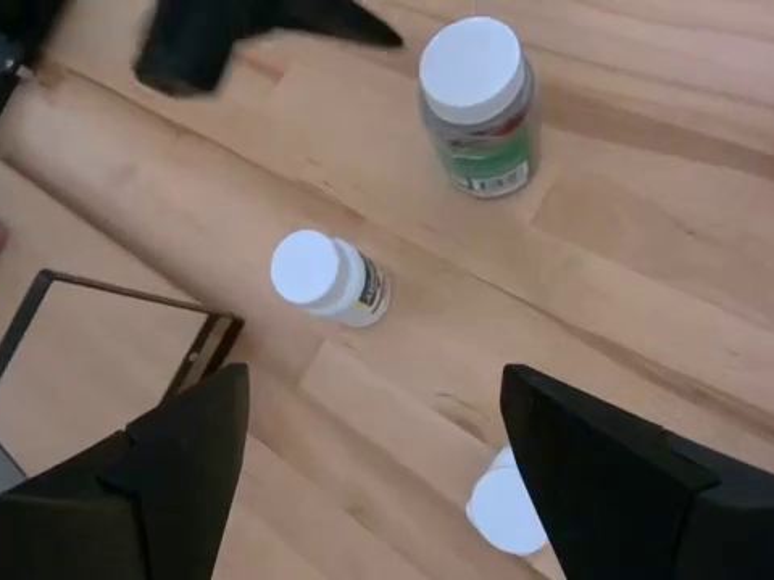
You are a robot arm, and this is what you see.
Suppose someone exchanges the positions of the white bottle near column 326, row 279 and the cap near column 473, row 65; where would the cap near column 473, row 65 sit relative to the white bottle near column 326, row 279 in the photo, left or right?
left
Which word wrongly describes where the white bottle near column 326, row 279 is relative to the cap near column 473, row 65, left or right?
right
